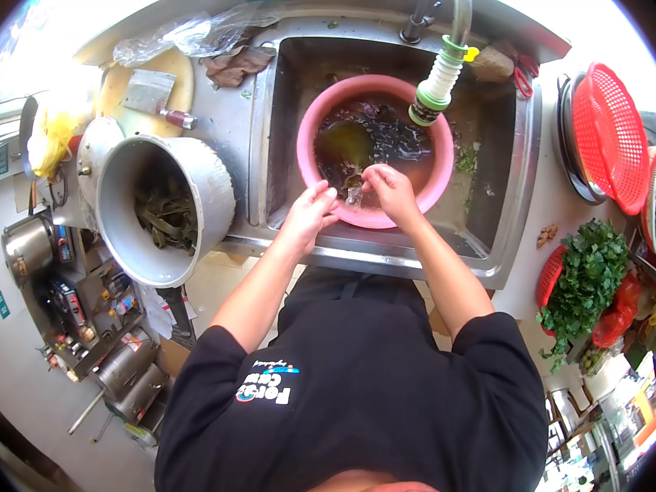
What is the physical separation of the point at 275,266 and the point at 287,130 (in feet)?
1.218

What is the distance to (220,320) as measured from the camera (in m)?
0.346

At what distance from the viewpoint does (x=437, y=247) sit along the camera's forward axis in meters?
0.370

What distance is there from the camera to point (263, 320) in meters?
0.378

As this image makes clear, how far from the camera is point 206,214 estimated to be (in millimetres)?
365

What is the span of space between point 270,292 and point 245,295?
0.129 feet

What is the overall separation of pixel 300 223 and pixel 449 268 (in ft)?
0.794

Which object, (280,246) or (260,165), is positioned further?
(260,165)

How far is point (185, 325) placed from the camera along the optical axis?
46.1cm

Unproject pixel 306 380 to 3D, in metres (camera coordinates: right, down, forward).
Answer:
(-0.021, 0.136, 0.231)

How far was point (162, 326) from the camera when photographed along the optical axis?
177.8cm

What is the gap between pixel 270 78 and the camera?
0.403m

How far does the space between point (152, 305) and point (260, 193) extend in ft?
6.272

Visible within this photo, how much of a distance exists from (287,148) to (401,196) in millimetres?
344

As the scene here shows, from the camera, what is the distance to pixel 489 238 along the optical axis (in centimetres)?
49.3

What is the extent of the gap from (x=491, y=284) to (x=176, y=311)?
0.703 meters

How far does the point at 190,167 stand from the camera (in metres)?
0.326

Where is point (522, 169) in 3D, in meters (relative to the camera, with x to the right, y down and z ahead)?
(0.410, -0.163, 0.401)

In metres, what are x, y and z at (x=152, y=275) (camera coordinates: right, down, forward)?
(-0.345, 0.056, 0.412)

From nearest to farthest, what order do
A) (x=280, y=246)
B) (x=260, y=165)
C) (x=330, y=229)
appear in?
1. (x=280, y=246)
2. (x=260, y=165)
3. (x=330, y=229)

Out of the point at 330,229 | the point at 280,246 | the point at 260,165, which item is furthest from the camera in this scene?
the point at 330,229

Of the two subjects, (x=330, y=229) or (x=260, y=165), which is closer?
(x=260, y=165)
